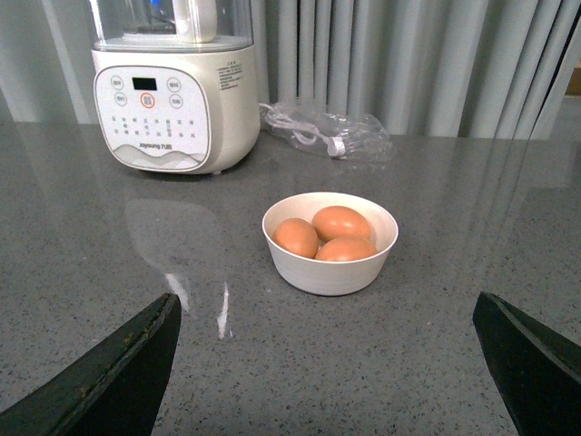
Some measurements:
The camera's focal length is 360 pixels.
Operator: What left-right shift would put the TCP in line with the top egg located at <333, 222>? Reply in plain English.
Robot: 0.031 m right to line up with the top egg located at <333, 222>.
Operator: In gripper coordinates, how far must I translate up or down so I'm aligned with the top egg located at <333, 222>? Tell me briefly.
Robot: The gripper should go 0.100 m down.
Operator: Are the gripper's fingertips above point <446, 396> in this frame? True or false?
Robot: True.
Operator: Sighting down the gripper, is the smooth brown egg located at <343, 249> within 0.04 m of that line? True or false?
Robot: false
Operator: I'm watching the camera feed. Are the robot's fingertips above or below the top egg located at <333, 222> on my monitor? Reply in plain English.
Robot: The robot's fingertips appear below the top egg located at <333, 222> in the 2D image.
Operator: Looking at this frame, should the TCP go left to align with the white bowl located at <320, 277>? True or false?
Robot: false
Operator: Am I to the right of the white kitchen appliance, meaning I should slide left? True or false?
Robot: true
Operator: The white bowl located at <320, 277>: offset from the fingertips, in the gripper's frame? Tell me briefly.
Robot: Go 0.014 m right, 0.111 m down and 0.150 m forward.
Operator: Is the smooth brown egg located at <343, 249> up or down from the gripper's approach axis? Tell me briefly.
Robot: Go down.
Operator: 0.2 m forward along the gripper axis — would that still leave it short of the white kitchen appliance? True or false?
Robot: true
